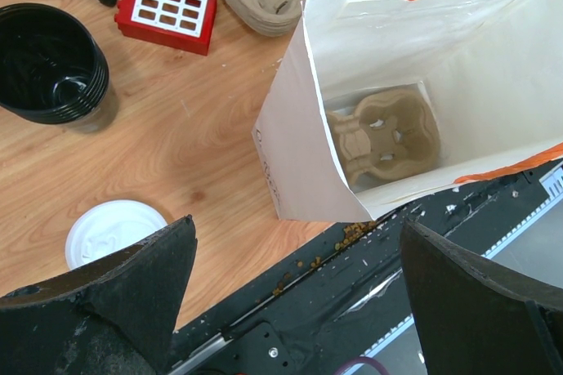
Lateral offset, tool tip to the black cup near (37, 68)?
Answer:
Left by 244 millimetres.
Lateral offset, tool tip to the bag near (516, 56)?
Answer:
Right by 182 millimetres.
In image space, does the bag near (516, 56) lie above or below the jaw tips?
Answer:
Above.
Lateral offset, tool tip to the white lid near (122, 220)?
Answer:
Left by 182 millimetres.
